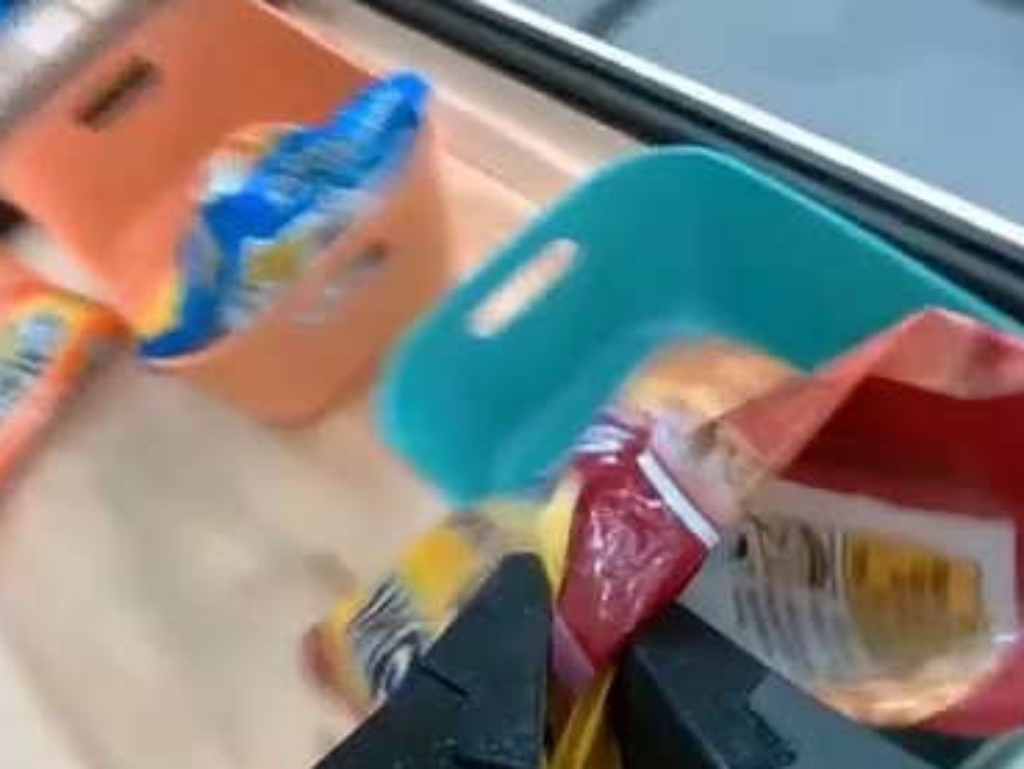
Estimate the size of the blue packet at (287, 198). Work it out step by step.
Physical span: about 12.8 cm
Edges: (167, 301), (424, 81)
Span in pixels = sqrt((424 - 167)^2 + (301 - 81)^2) = 338 px
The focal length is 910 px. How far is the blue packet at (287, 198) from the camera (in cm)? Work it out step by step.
Distance from the camera = focal length * physical span / span in pixels = 910 * 12.8 / 338 = 34.5 cm
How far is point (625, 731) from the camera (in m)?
0.083
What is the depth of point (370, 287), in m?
0.349
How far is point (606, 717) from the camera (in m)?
0.086
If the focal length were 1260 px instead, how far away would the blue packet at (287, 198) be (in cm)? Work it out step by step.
Distance from the camera = focal length * physical span / span in pixels = 1260 * 12.8 / 338 = 47.7 cm
